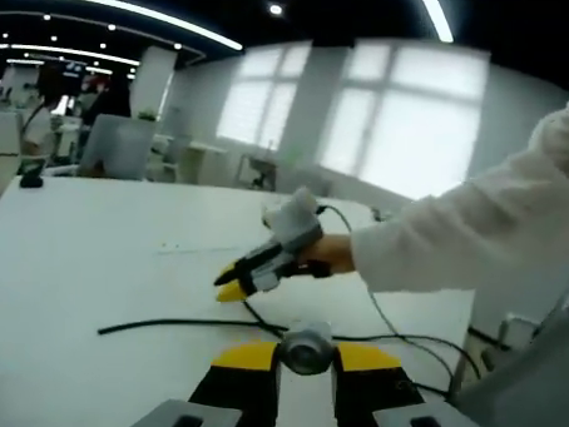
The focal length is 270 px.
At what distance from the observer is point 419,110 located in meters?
2.252

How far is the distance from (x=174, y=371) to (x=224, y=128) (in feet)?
14.512

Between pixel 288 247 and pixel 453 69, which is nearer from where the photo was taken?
pixel 288 247

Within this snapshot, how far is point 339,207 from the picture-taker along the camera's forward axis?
1.752 m

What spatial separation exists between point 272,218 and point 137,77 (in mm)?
5627

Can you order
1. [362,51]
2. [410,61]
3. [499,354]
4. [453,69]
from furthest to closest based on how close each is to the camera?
[362,51] → [410,61] → [453,69] → [499,354]

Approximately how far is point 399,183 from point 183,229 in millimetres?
2270

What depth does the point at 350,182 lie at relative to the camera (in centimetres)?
279.9

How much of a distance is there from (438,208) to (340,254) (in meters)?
0.150

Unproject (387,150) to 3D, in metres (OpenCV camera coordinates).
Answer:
(1.040, -0.647, 2.502)

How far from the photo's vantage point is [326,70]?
2971mm

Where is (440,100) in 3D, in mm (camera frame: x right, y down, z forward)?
(1490, -1122, 2090)

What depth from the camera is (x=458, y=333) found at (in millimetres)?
494

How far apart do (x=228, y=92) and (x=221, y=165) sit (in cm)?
167.6

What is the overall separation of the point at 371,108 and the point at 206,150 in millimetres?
2071

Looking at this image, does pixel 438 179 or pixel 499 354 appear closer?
pixel 499 354

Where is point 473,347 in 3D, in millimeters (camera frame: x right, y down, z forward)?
(1632, 1171, 1664)

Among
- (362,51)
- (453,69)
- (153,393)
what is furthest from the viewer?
(362,51)

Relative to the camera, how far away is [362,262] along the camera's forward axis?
34.7cm

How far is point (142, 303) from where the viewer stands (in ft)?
1.153

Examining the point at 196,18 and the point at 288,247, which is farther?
the point at 196,18

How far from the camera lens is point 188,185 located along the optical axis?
1151 millimetres

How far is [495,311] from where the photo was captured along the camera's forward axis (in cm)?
172.4
